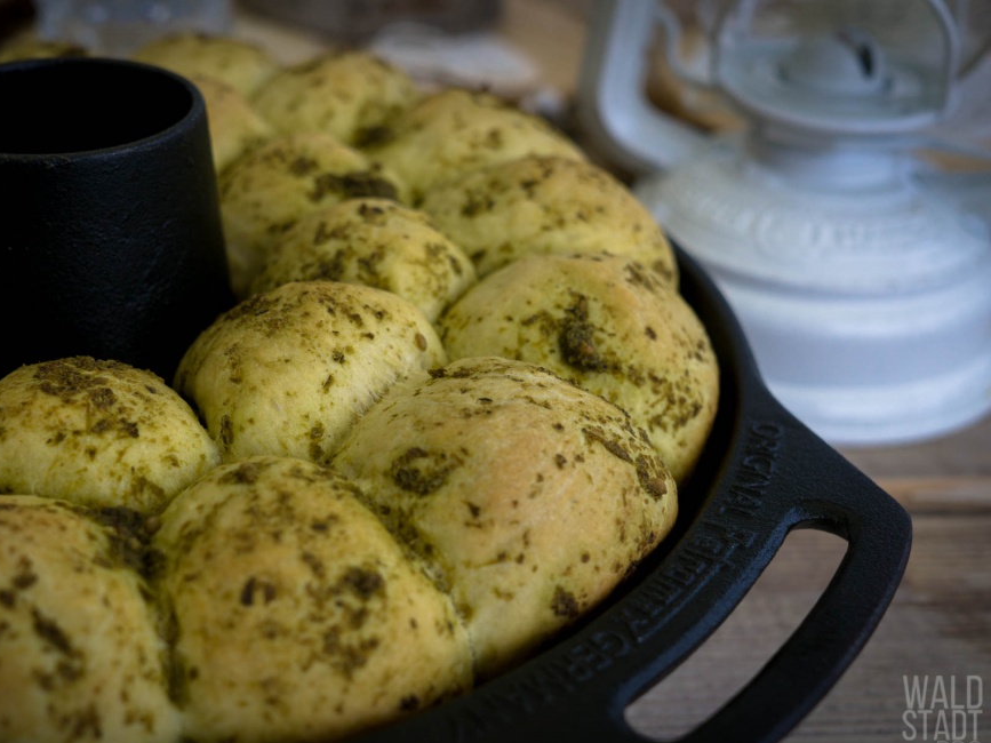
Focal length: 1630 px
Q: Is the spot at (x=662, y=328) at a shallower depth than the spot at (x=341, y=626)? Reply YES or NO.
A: NO.
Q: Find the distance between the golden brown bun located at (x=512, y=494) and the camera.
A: 13.1 inches.
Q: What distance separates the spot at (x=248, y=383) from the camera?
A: 14.1 inches.
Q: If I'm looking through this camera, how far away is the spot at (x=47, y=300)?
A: 14.8 inches.
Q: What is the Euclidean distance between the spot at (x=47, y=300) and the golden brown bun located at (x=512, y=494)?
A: 4.7 inches.
